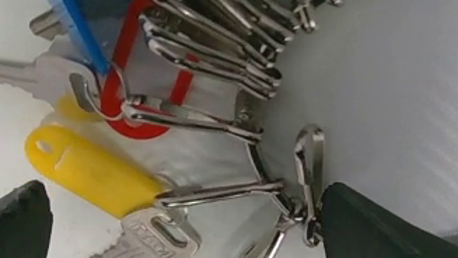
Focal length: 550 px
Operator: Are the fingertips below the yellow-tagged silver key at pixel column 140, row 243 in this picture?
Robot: No
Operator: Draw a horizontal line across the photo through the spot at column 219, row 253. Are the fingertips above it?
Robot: Yes
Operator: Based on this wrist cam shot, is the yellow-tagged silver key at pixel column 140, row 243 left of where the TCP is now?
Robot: Yes
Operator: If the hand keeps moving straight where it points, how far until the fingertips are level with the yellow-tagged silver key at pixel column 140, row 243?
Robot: 0.6 cm
